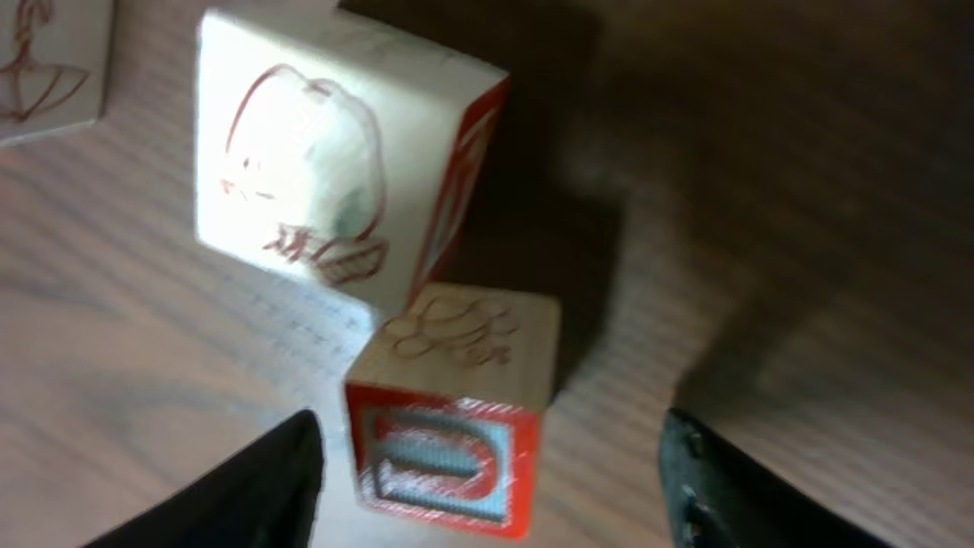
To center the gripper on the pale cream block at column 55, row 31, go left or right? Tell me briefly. Confirmed: left.
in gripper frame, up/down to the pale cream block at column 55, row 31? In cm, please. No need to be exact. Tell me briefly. Looks like 7 cm up.
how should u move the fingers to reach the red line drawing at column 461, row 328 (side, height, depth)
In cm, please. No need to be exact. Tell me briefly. You'd move 0 cm left, 3 cm up and 0 cm back.
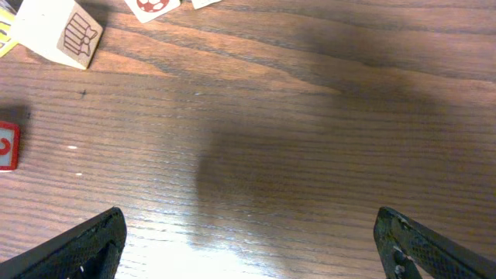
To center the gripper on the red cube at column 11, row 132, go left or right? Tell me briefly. Confirmed: left.
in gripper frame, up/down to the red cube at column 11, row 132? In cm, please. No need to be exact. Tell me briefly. Looks like 1 cm up.
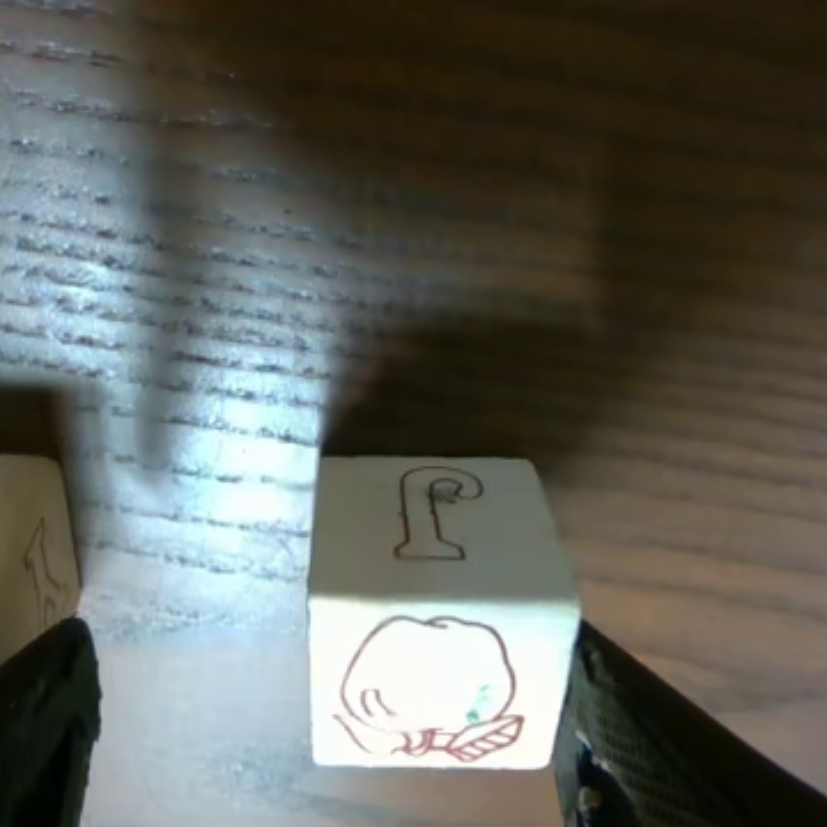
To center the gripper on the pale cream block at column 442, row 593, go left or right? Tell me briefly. Confirmed: right.
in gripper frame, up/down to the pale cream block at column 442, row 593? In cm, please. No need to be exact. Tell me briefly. Looks like 2 cm up.
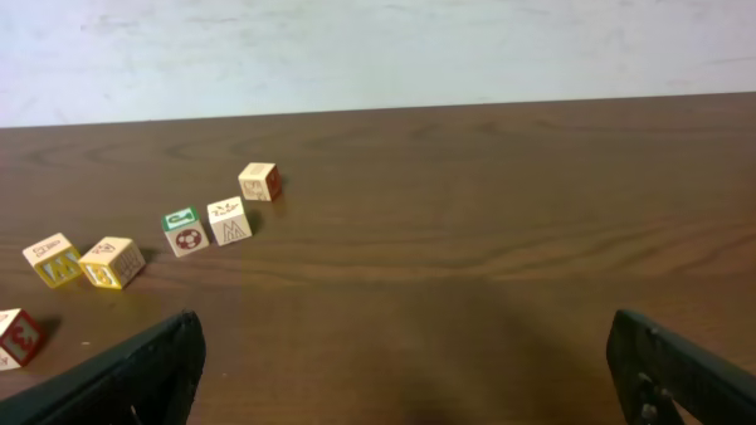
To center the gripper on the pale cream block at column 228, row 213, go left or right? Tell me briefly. Confirmed: left.
